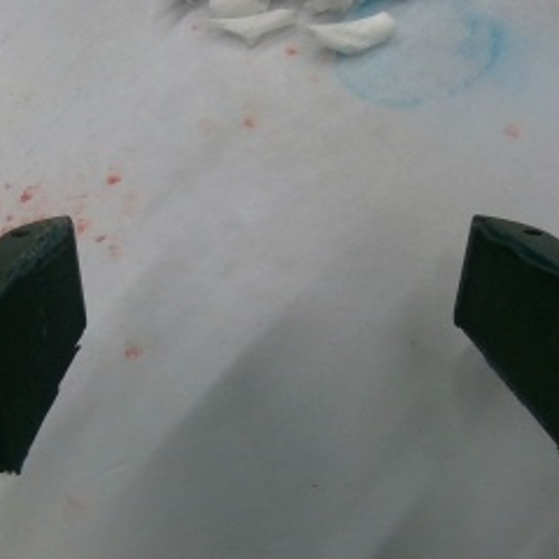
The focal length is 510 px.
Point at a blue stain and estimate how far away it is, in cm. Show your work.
Location: (446, 50)
Edges: (366, 53), (501, 53)
Size in pixels = 501 - 366 = 135 px
Real size ≈ 3.6 cm
Depth = focal length · real size / size in pixels = 510 · 3.6 / 135 = 13.6 cm
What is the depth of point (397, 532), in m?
0.097
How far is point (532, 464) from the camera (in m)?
0.095
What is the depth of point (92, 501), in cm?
11.7
